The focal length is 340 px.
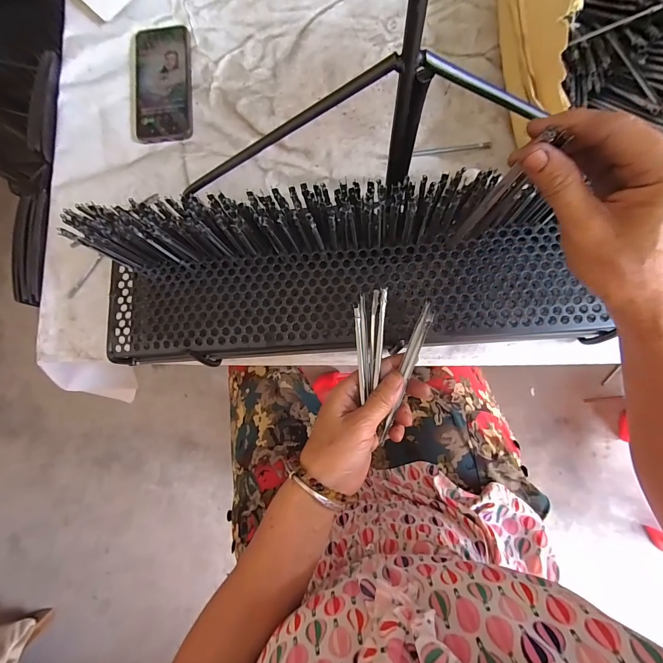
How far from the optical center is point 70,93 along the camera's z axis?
48.4cm

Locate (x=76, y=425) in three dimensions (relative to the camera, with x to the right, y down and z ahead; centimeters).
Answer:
(-75.3, 27.8, 98.9)

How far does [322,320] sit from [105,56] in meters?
0.529

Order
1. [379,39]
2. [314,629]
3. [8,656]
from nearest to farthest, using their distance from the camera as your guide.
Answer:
[314,629] < [379,39] < [8,656]

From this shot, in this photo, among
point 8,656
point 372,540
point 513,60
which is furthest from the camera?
point 8,656

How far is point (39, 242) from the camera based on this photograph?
44.7cm

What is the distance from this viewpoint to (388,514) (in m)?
0.377

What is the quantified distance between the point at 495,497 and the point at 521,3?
1.872 ft

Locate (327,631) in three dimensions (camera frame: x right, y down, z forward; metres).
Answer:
(-0.003, 0.205, 0.229)

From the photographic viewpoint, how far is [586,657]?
19.0cm

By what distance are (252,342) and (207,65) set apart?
0.422 meters

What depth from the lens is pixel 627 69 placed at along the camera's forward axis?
1.242 feet

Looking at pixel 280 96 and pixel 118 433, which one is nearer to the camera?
pixel 280 96

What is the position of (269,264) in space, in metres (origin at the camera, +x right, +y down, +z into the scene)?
(-0.062, -0.068, 0.339)

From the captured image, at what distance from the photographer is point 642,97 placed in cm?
37.3

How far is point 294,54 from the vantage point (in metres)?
0.462

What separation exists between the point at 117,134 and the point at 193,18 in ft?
0.667

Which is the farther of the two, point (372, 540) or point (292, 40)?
point (292, 40)

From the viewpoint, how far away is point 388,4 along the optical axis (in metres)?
0.466

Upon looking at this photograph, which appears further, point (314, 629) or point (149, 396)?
point (149, 396)

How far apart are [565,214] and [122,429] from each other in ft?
3.782

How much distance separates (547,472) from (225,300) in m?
1.051

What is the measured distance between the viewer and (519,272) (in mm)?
321
